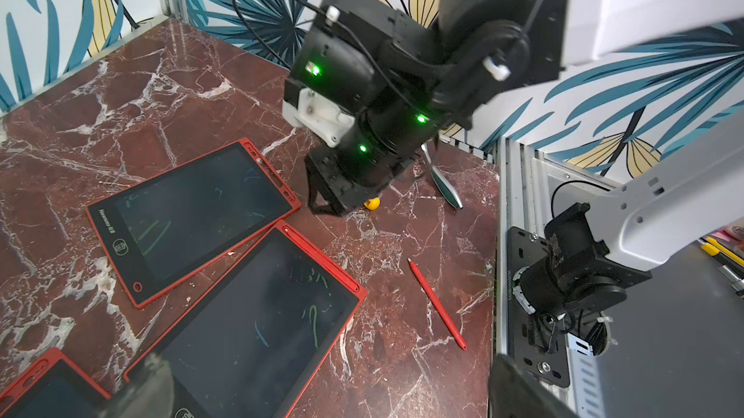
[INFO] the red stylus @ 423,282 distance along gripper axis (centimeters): 26.0
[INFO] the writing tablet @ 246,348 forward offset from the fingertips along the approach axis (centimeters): 16.5
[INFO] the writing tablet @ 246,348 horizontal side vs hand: left
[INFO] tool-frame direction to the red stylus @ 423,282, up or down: down
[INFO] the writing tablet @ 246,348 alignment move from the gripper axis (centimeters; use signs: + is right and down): -8.7, 20.4
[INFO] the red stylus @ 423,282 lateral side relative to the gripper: right
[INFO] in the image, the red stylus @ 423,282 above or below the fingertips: above
